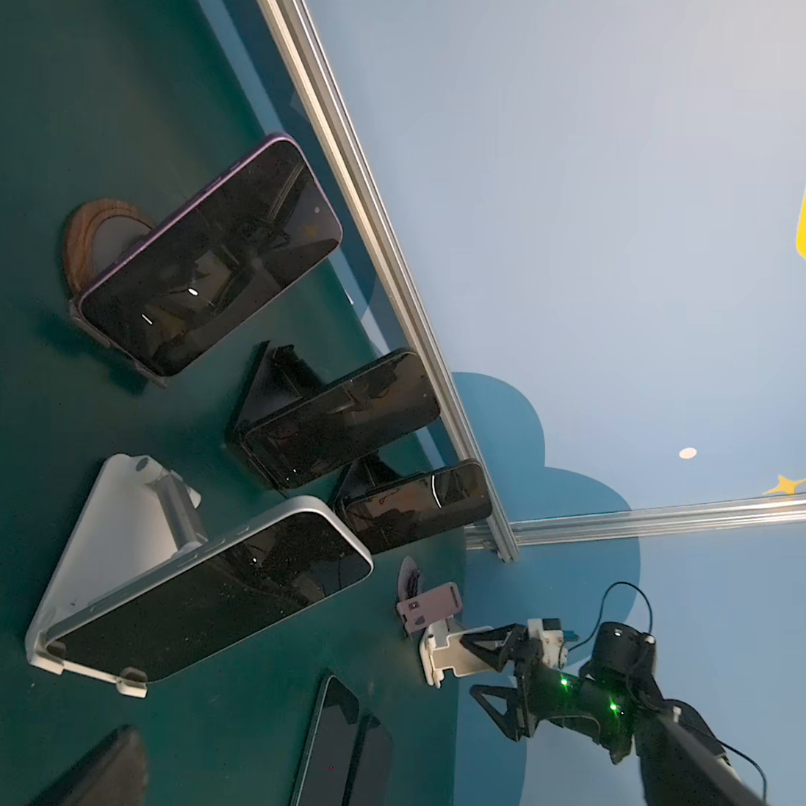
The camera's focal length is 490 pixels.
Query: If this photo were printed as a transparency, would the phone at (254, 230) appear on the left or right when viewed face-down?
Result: right
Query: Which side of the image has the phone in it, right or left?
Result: left
